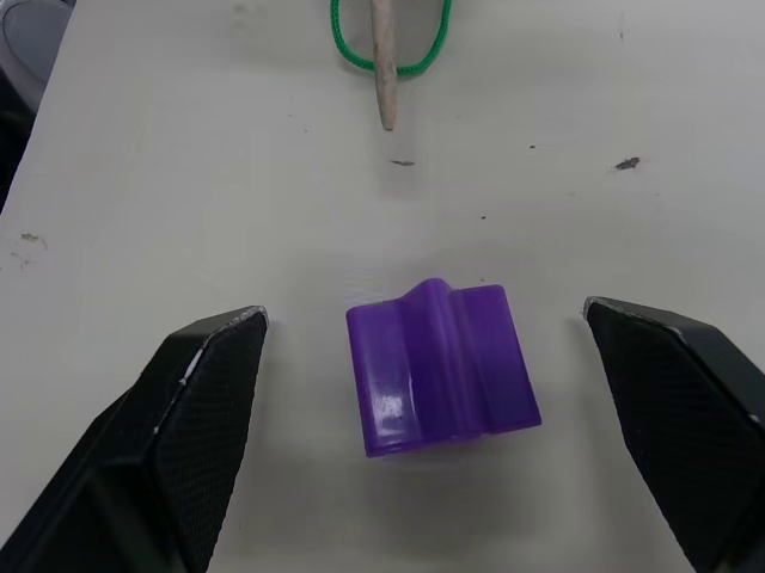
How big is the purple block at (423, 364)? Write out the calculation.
Actual span ≈ 3.2 cm
Edges: (355, 378), (519, 345)
Span in the image = √((519 − 355)² + (378 − 345)²) = 167 px
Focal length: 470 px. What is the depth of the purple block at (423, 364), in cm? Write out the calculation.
Distance = focal length × actual span ÷ span in the image = 470 × 3.2 ÷ 167 = 9.0 cm
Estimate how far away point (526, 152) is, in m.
0.128
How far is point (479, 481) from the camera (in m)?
0.097
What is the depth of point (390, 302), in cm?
9.4
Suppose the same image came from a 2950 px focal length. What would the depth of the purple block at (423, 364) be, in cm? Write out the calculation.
Distance = focal length × actual span ÷ span in the image = 2950 × 3.2 ÷ 167 = 56.5 cm
